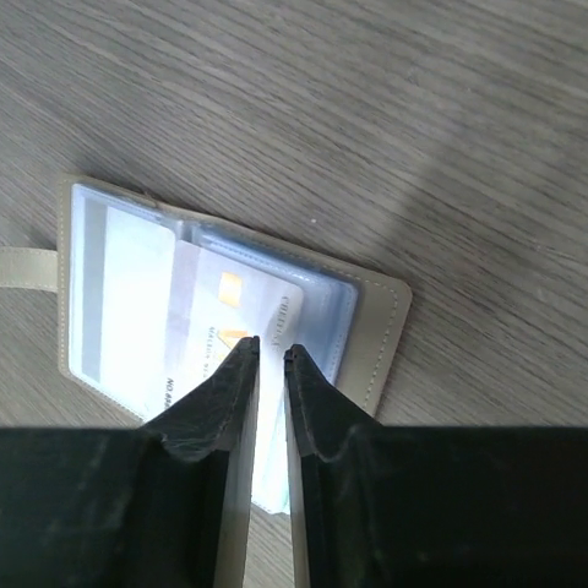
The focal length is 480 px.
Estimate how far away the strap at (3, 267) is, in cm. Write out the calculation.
True span ≈ 1.9 cm
Edges: (3, 286), (5, 247)
Span in pixels = √((5 − 3)² + (286 − 247)²) = 39 px
Depth = focal length × true span / span in pixels = 480 × 1.9 / 39 = 23.4 cm
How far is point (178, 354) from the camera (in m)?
0.191
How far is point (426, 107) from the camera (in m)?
0.133
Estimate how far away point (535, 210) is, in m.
0.125
